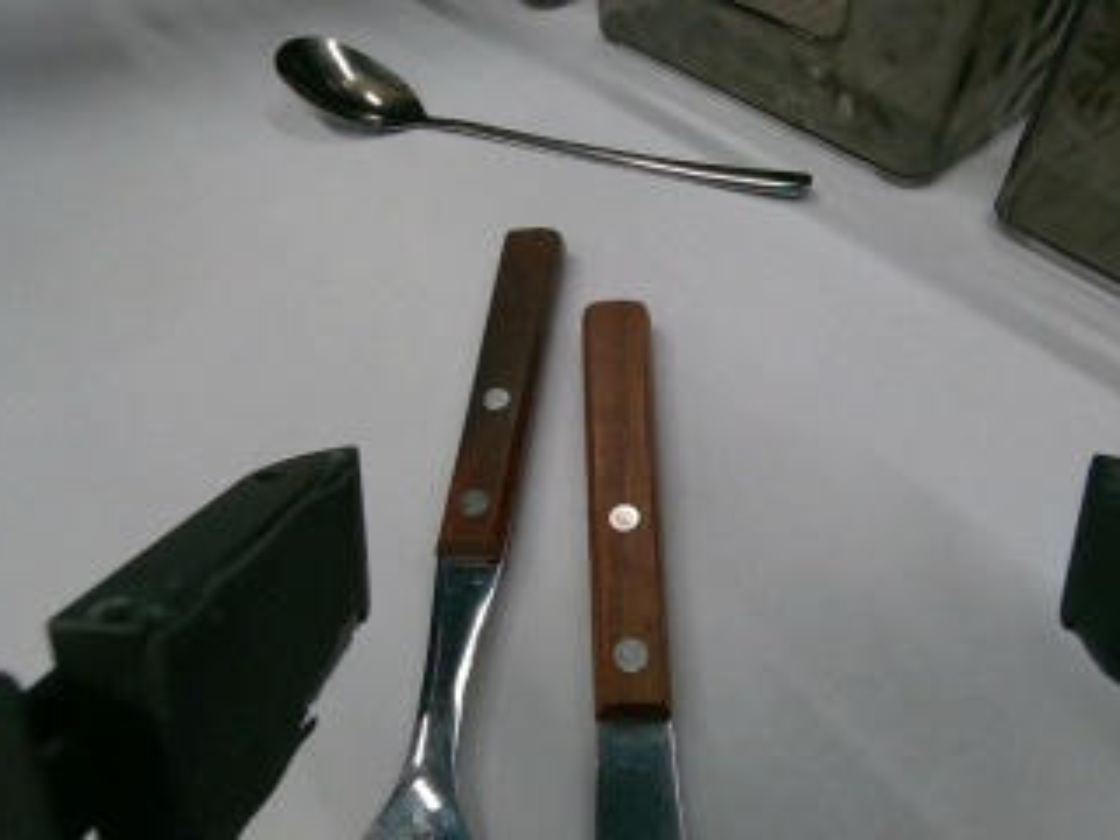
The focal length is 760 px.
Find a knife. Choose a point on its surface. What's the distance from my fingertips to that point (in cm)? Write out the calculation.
Where the fingertips would meet: pixel (696, 464), depth ~ 11.2 cm
Knife: pixel (645, 736), depth ~ 12.4 cm
Ahead = object depth - fingertip depth = 12.4 - 11.2 = 1.2 cm
Right of the fingertips ~ -0.7 cm
Down from the fingertips ~ 4.5 cm
Straight-line distance = sqrt(ahead**2 + right**2 + down**2) = sqrt(1.2**2 + (-0.7)**2 + 4.5**2) = 4.7 cm
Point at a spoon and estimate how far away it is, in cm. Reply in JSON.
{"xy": [334, 78], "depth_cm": 25.2}
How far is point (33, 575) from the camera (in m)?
0.15
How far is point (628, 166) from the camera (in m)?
0.24
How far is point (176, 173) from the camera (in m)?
0.25
